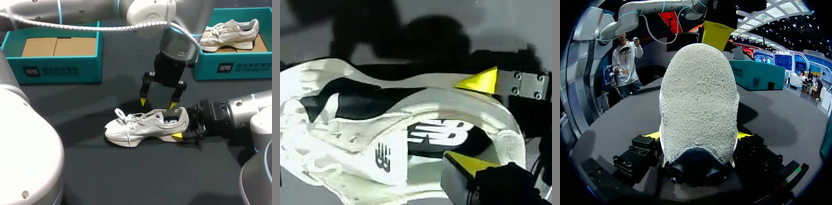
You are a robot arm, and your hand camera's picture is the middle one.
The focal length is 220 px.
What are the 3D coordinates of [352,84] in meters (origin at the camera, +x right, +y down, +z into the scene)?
(-0.055, -0.015, 0.190)

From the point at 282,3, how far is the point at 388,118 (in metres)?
0.187

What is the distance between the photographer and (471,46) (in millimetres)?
217

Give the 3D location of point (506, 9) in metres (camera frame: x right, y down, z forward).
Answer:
(0.098, -0.090, 0.204)

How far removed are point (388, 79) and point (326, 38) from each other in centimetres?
7.9

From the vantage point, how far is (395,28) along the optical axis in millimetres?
213

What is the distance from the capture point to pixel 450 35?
0.214 metres

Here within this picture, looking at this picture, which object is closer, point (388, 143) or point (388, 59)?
point (388, 143)

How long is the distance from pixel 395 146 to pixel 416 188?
4.5 centimetres

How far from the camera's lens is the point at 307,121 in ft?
0.545

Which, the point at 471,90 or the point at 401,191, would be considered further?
the point at 471,90

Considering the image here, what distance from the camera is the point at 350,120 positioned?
15.4 cm

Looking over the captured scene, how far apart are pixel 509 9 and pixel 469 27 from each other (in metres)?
0.048

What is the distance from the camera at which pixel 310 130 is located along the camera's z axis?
0.511 feet

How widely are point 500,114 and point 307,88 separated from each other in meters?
0.165

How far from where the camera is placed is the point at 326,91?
0.594ft

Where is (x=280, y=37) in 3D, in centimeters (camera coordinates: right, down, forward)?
(-15.4, -7.3, 21.6)

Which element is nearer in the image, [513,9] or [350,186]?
[350,186]

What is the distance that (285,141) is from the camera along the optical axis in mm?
162

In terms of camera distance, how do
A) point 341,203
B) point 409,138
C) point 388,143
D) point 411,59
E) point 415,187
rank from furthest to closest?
1. point 341,203
2. point 411,59
3. point 409,138
4. point 415,187
5. point 388,143

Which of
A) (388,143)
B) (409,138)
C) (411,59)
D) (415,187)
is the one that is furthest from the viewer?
(411,59)

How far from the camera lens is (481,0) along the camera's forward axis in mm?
202

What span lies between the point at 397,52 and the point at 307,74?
0.093m
